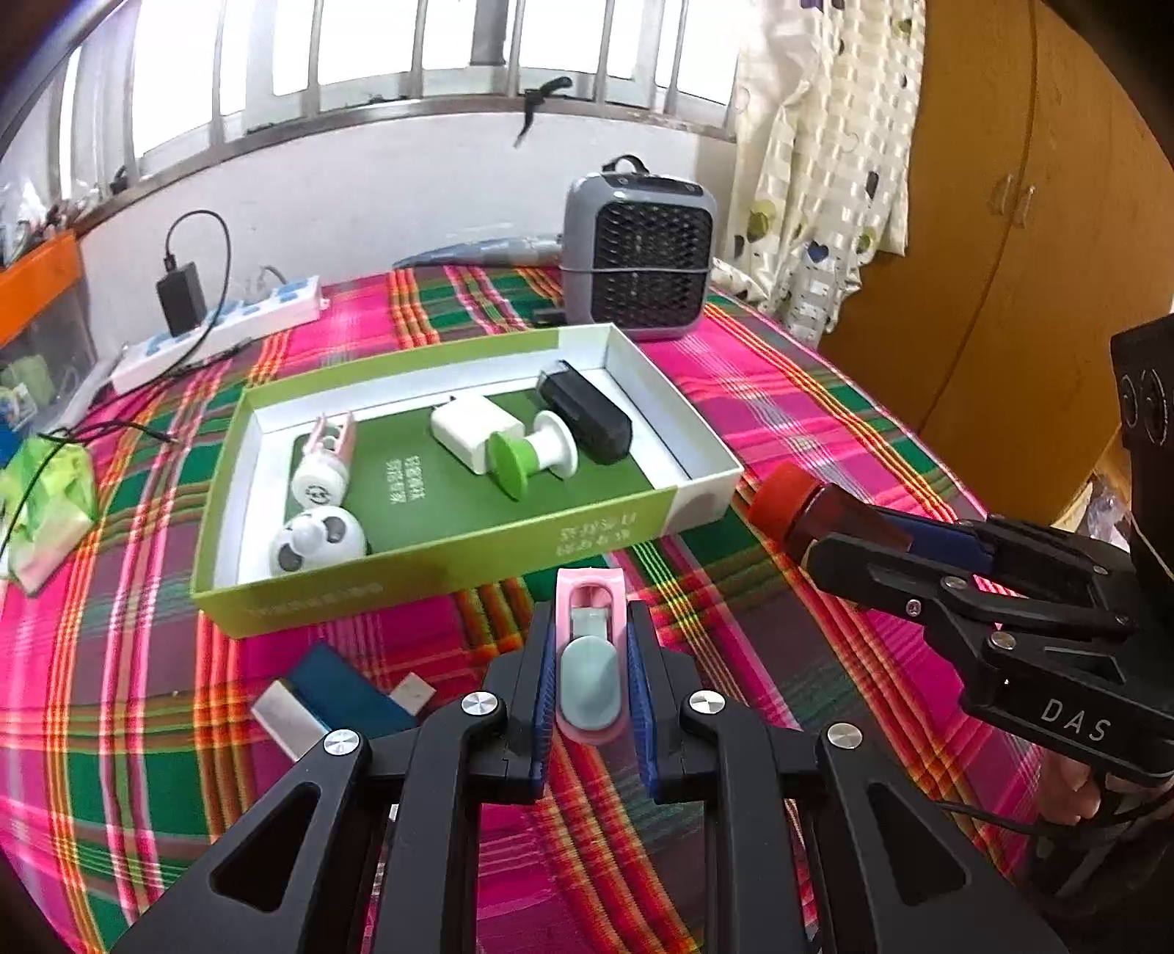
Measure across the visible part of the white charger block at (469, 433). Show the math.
Real span: about 3.4 cm
Opposite edges: (452, 453), (495, 405)
Span in pixels = sqrt((495 - 452)^2 + (453 - 405)^2) = 64 px
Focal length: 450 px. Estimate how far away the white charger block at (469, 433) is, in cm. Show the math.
Distance = focal length * real span / span in pixels = 450 * 3.4 / 64 = 23.9 cm
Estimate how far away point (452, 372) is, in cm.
26.0
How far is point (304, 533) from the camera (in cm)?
16.0
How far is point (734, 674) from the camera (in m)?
0.163
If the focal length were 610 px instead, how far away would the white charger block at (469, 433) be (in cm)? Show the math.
Distance = focal length * real span / span in pixels = 610 * 3.4 / 64 = 32.4 cm
